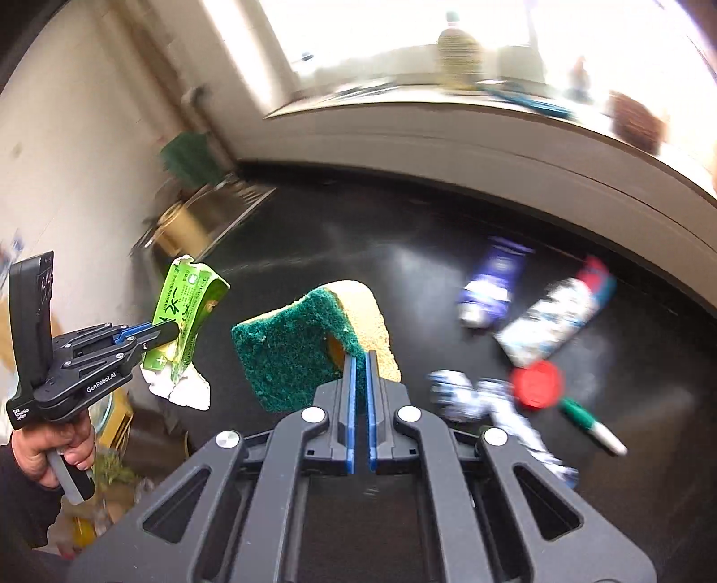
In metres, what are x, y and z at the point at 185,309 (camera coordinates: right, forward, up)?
(-0.145, 0.197, -0.012)

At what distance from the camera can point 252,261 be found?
0.473 meters

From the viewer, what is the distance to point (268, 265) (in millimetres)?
451

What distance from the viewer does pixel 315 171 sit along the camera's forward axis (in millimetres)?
562

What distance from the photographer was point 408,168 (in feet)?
1.326

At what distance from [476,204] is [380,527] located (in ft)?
1.336

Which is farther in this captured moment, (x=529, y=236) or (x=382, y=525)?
(x=529, y=236)

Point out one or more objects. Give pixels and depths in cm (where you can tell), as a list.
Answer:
- red cap [535,384]: 21.1 cm
- green marker [591,428]
- purple packet [490,280]: 29.7 cm

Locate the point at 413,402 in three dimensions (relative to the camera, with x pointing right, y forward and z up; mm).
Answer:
(54, 257, -107)

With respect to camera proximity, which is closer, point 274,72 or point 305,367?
point 305,367

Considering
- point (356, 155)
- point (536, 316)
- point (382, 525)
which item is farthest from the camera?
point (356, 155)

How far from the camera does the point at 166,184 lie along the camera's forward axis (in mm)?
865

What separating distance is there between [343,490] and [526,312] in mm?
271

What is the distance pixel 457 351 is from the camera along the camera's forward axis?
10.76 inches

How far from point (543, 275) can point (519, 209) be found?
9.2cm

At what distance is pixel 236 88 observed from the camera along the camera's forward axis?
47.8 centimetres

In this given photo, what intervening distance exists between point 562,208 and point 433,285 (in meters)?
0.200

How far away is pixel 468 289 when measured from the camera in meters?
0.306
